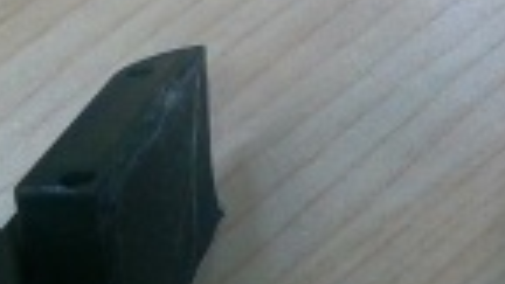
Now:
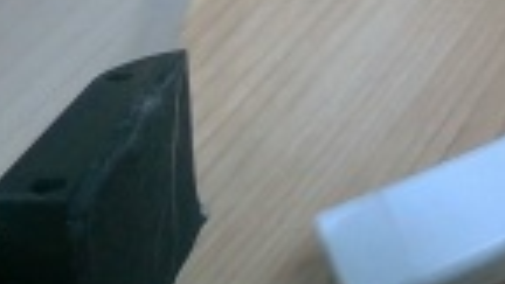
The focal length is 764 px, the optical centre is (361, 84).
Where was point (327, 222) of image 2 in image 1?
out of view
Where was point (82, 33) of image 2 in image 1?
out of view
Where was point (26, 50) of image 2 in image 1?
out of view
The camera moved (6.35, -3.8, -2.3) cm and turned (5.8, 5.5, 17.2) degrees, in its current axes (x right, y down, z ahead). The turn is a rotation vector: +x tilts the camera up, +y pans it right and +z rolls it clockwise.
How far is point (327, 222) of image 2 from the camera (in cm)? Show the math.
Same point in image 1: out of view, so can't triangulate
Estimated depth ~ 12.7 cm
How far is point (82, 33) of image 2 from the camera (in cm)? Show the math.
Same point in image 1: out of view, so can't triangulate
Estimated depth ~ 17.9 cm
